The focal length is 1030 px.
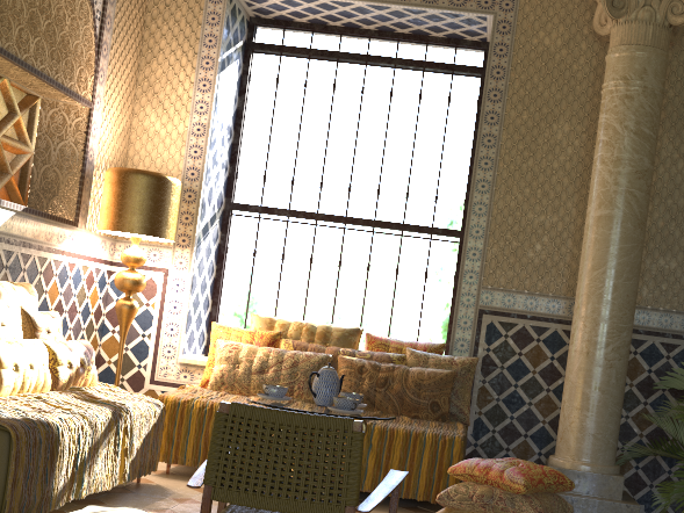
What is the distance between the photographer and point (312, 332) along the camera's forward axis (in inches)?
412

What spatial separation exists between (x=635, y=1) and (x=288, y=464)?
6.97 meters

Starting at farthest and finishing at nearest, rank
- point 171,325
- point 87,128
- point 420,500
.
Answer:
point 171,325
point 87,128
point 420,500

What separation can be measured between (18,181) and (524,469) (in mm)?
5156

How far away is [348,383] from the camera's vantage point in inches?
388

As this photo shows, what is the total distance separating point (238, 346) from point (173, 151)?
7.68 feet

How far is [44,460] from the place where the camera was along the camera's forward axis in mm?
6630

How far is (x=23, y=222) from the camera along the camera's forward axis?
8995 millimetres

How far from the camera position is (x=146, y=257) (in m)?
11.1

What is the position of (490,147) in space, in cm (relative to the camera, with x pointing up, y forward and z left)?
(112, 1064, -154)

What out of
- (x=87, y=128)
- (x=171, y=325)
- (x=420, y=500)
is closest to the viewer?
(x=420, y=500)

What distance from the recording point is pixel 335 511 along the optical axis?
415 cm

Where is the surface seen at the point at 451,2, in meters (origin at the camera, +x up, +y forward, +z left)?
(2.62, 10.82, -1.14)

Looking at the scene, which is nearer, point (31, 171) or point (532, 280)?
point (31, 171)

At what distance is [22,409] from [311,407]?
1.93 m

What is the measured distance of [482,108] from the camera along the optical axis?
1069 cm

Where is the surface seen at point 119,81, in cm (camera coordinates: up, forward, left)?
(176, 1074, 225)

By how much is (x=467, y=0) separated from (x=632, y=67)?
2055 millimetres

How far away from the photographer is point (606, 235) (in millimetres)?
9502

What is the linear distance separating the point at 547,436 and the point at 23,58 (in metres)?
6.03

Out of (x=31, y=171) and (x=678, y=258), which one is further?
(x=678, y=258)

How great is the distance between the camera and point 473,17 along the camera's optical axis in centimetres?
1095

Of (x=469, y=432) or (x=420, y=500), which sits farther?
(x=469, y=432)
